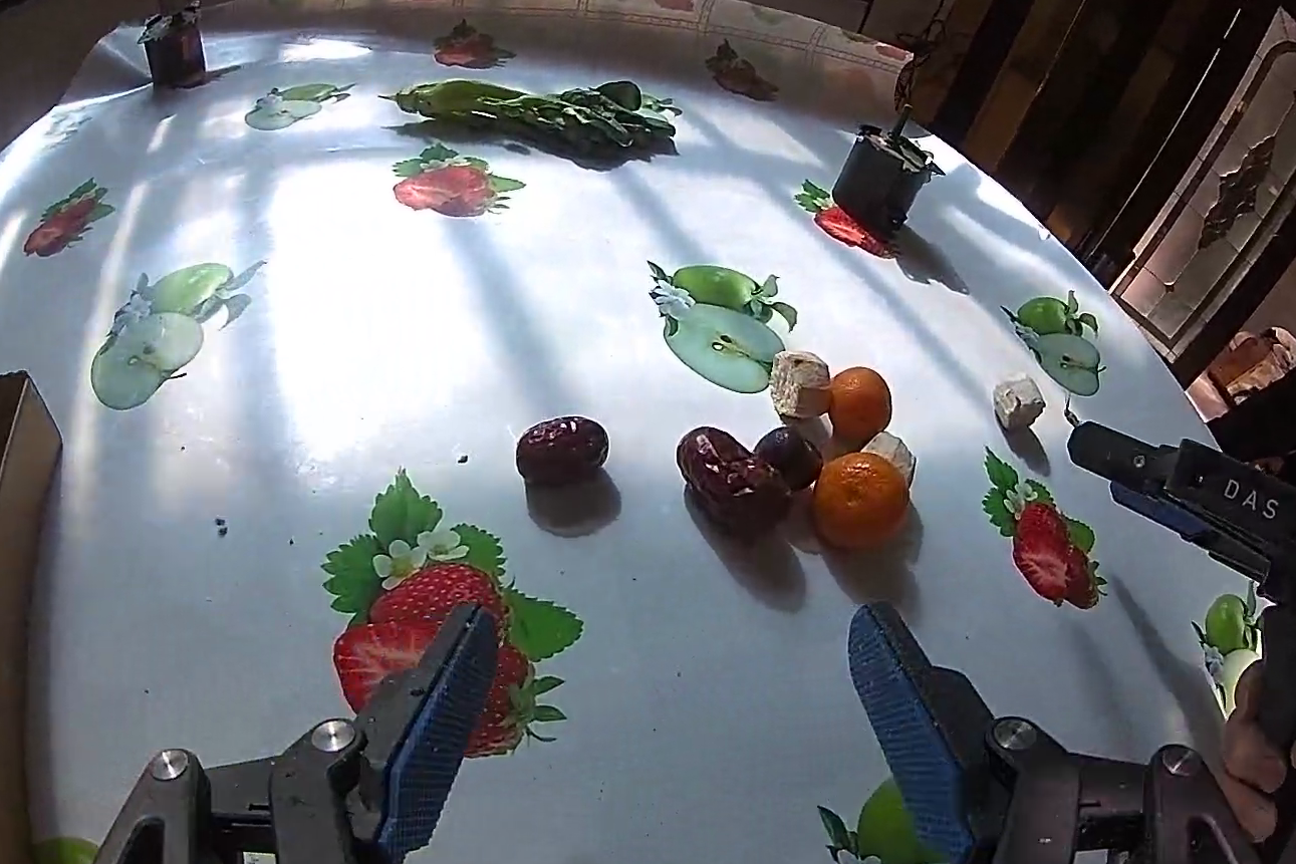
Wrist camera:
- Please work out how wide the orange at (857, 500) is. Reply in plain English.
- Just about 3.4 centimeters.
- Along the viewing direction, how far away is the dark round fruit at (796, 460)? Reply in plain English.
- It's roughly 21.7 centimeters from the lens.
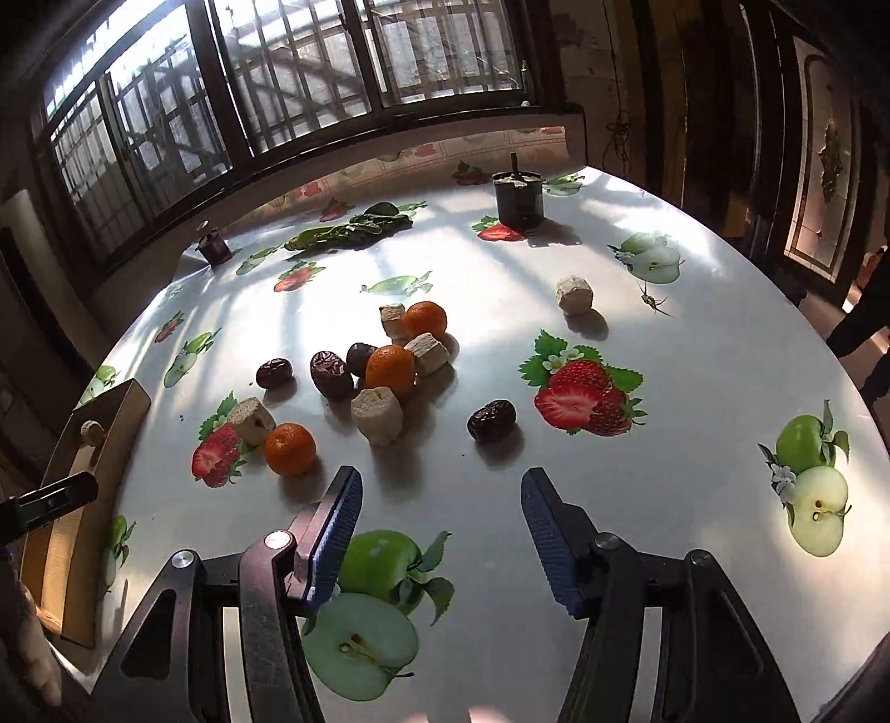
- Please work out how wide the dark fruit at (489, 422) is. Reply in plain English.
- Just about 2.7 centimeters.
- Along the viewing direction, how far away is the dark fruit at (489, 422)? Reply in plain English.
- It's roughly 17.7 centimeters from the lens.
